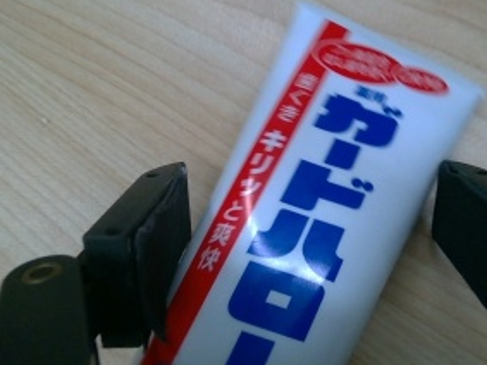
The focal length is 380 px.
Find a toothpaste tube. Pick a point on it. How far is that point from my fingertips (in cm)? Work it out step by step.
Where the fingertips would meet: at (311, 180), depth ~ 11.2 cm
Toothpaste tube: at (362, 112), depth ~ 9.9 cm
Forward = object depth - fingertip depth = 9.9 - 11.2 = -1.3 cm
Right of the fingertips ~ 1.3 cm
Down from the fingertips ~ -1.9 cm
Distance = sqrt(forward**2 + right**2 + down**2) = sqrt((-1.3)**2 + 1.3**2 + (-1.9)**2) = 2.6 cm
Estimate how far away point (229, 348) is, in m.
0.081
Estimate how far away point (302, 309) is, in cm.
8.4
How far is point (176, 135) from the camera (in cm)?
11.6
